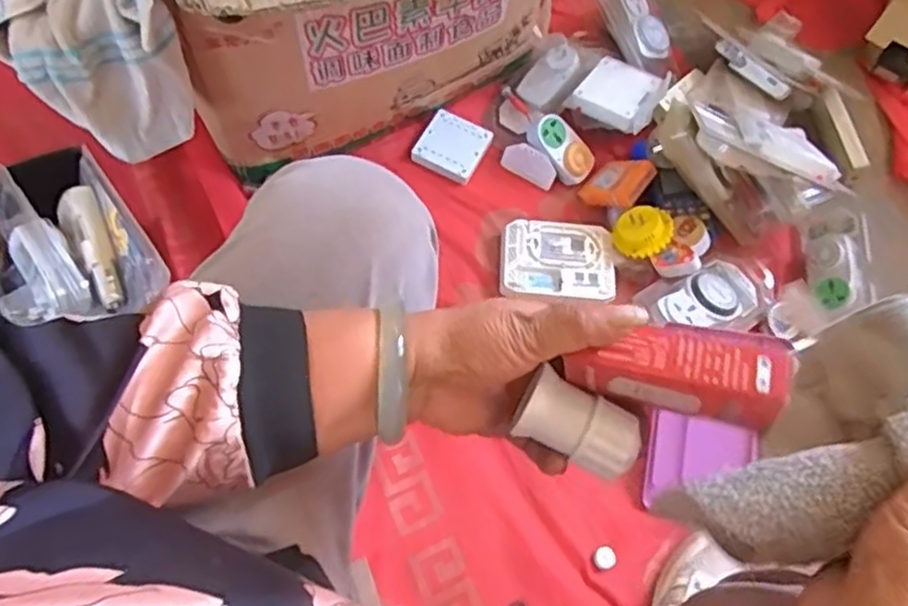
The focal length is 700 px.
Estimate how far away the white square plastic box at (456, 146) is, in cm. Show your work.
Endpoints: (422, 133), (481, 161)
Physical size ≈ 9.0 cm
Apparent size = √((481 - 422)² + (161 - 133)²) = 65 px
Depth = focal length · physical size / apparent size = 700 · 9.0 / 65 = 96.9 cm
